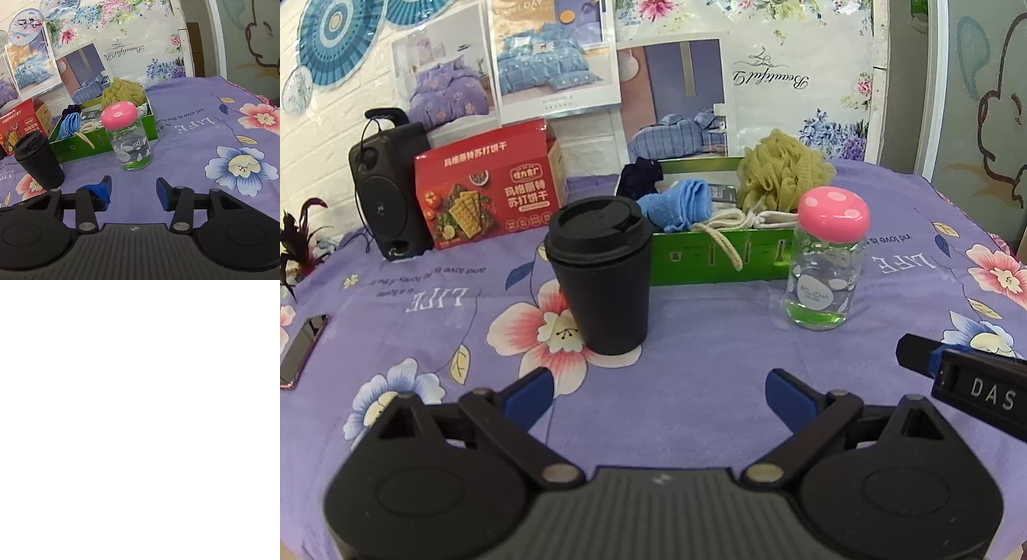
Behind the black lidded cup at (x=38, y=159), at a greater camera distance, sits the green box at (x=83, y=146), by 0.105 m.
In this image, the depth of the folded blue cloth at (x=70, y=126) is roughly 0.348 m.
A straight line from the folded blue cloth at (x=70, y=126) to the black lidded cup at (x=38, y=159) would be 0.113 m long.
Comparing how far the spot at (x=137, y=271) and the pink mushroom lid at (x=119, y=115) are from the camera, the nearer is the spot at (x=137, y=271).
